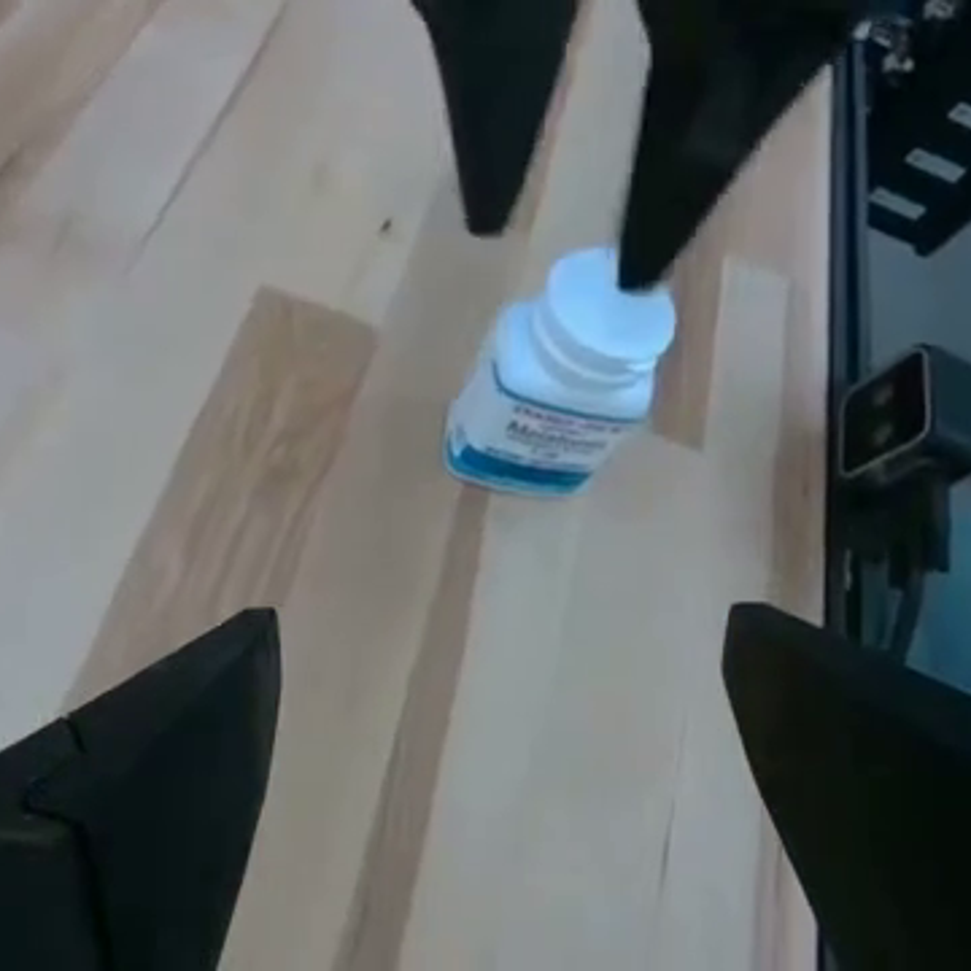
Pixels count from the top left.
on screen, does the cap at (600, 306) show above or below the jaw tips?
above
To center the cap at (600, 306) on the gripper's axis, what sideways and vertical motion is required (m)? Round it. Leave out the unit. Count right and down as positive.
(0.04, -0.02)
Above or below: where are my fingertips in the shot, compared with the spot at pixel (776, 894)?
above
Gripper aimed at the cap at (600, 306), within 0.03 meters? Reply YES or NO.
NO
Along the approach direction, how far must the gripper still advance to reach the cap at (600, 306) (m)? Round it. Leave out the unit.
0.15
